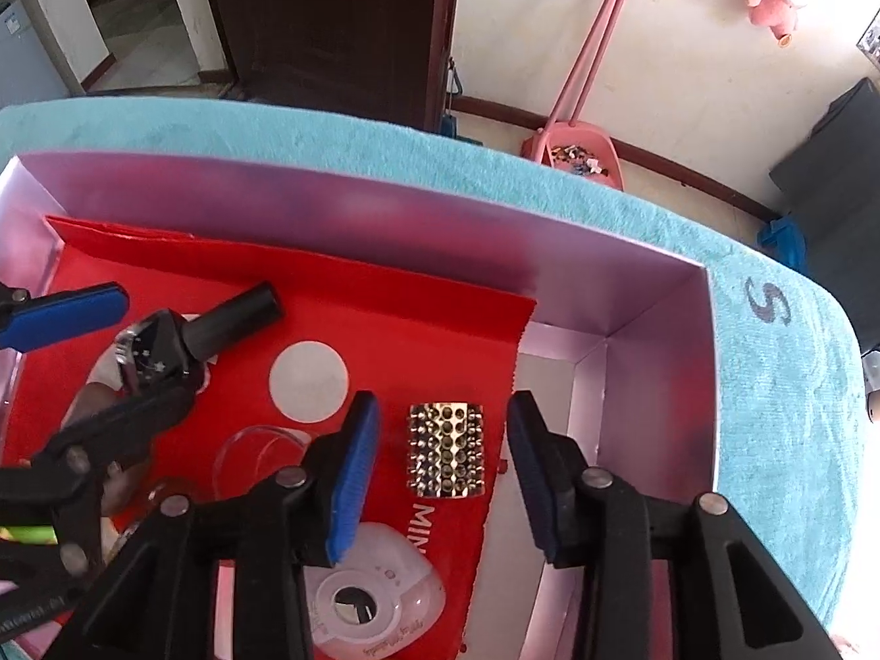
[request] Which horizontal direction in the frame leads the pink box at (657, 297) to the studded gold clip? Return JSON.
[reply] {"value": "left"}
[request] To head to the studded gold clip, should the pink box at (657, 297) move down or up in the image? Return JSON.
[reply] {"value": "down"}
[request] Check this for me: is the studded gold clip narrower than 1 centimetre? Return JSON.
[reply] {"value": false}
